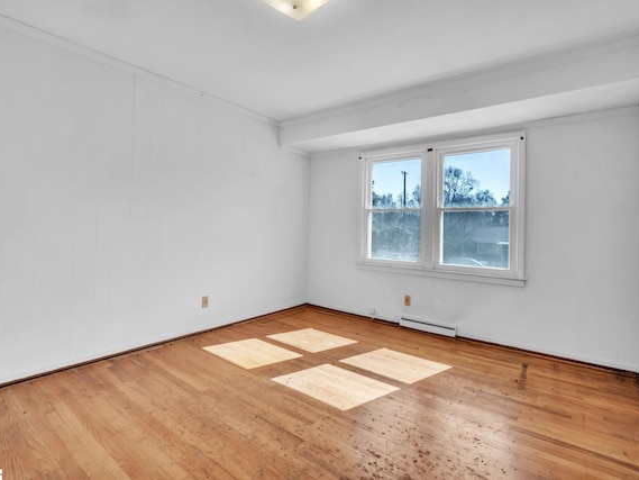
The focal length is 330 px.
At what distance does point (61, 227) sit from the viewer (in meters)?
2.66

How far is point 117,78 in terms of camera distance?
294 cm

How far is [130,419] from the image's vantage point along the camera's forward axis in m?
2.02

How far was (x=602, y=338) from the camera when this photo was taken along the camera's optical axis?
112 inches

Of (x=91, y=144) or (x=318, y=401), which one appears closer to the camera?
(x=318, y=401)

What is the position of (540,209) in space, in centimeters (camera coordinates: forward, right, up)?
(316, 214, 29)

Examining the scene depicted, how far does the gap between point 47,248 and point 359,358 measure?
266 cm

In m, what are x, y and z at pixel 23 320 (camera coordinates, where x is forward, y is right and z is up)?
(2.50, -2.15, -0.59)

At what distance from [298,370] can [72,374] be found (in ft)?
5.62

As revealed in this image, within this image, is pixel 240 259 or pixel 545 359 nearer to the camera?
pixel 545 359

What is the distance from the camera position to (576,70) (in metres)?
2.47

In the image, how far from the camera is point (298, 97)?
356cm

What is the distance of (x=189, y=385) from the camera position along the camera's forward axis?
248 cm

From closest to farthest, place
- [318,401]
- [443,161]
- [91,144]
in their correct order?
[318,401]
[91,144]
[443,161]

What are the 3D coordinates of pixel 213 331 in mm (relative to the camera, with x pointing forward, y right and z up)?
(3736, -1163, -1007)

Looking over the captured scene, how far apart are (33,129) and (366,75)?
8.75ft

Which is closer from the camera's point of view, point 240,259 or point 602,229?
point 602,229

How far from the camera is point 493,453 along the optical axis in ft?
5.63

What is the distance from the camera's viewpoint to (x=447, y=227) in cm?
380

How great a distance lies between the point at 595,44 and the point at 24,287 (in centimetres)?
451

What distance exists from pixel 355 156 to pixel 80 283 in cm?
336

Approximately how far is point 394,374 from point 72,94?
11.1 feet

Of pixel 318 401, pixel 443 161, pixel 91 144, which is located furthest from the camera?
pixel 443 161
